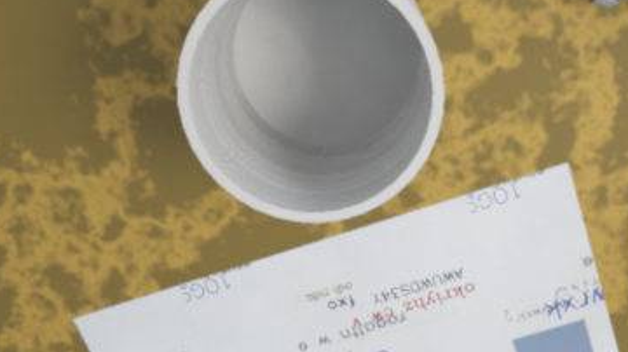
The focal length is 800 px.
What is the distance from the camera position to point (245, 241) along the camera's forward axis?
0.321 meters

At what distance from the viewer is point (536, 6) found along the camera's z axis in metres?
0.285

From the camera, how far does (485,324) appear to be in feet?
1.061

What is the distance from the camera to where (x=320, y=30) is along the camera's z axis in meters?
0.290

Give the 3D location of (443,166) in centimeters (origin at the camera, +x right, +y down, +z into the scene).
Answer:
(5.0, -0.4, 30.5)

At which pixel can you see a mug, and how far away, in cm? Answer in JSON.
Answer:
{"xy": [311, 81], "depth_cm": 29.5}

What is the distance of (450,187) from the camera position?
12.10 inches

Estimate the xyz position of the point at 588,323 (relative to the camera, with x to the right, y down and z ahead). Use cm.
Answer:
(11.3, 6.0, 32.0)

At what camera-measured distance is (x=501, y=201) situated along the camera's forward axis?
0.307 metres

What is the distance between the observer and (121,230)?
1.062 feet

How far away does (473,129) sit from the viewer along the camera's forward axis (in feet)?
0.984
